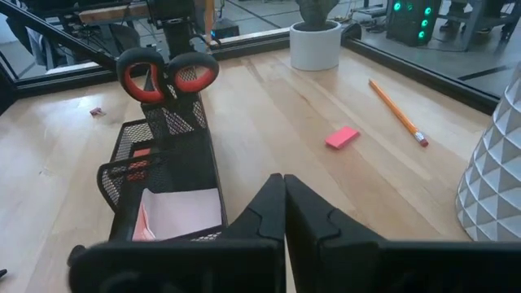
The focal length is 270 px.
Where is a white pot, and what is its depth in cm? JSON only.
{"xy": [313, 45], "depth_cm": 48.4}
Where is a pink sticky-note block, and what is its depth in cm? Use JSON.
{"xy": [346, 134], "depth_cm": 33.0}
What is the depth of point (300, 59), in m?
0.514
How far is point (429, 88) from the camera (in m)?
0.416
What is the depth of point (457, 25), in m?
2.999
